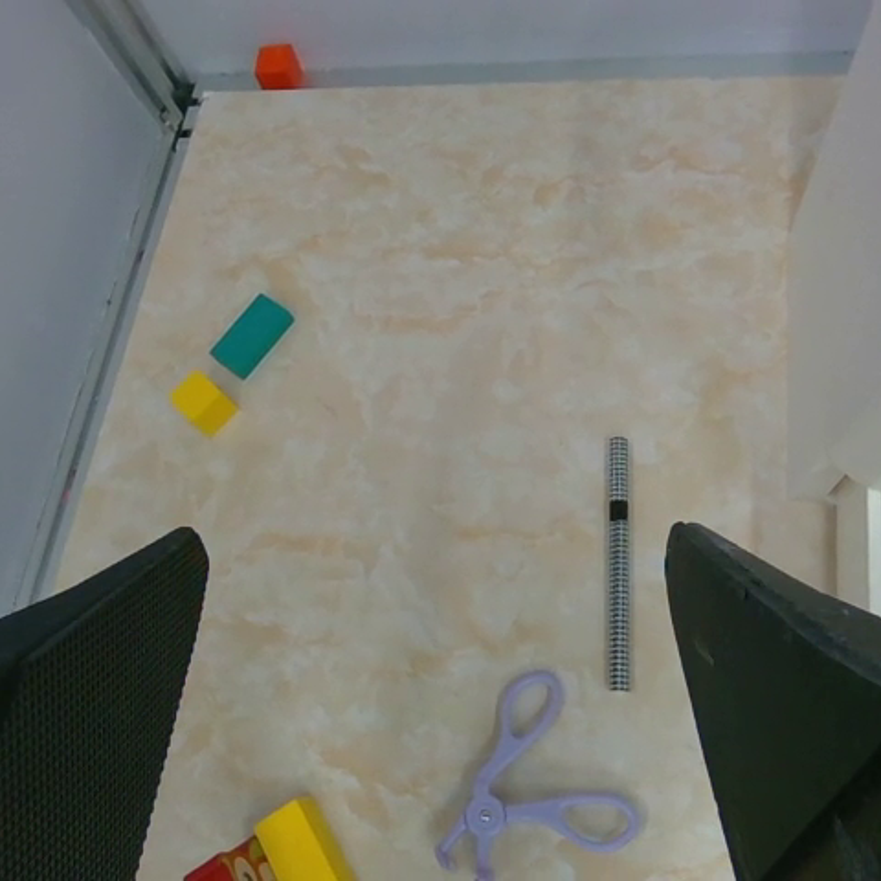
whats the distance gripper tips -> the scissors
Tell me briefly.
26.4 cm.
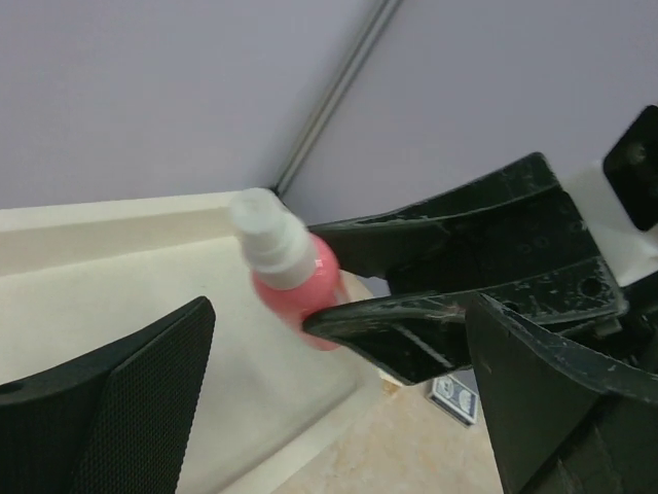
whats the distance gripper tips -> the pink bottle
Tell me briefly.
2.4 cm.
